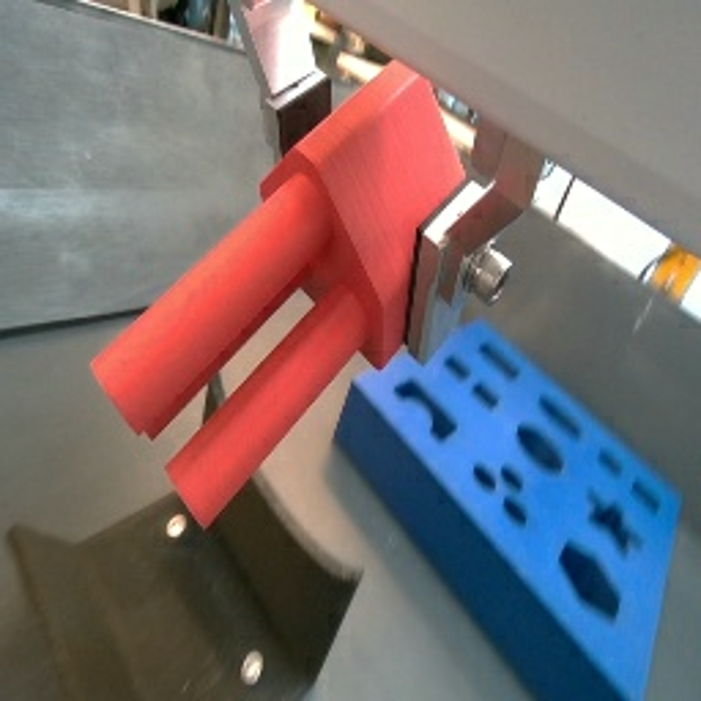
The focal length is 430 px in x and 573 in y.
Query: The surface at (674,477) vs the surface at (245,297): is the first one farther from the camera?
a) Yes
b) No
Result: a
Query: The surface at (505,584) is how far from the camera?
a) 430 mm
b) 171 mm
c) 271 mm
d) 108 mm
Result: c
Query: Estimate the camera's range to the surface at (691,527).
a) 452 mm
b) 956 mm
Result: a
